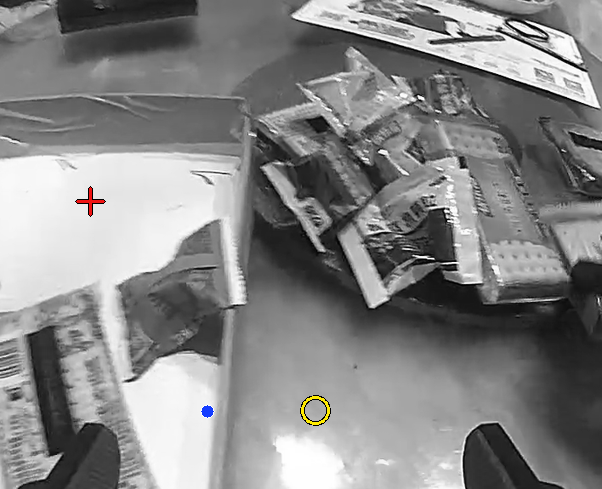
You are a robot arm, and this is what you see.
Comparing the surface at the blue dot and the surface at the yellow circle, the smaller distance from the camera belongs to the surface at the blue dot.
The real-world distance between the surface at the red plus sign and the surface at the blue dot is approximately 15.1 centimeters.
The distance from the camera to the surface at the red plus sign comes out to 29.0 centimeters.
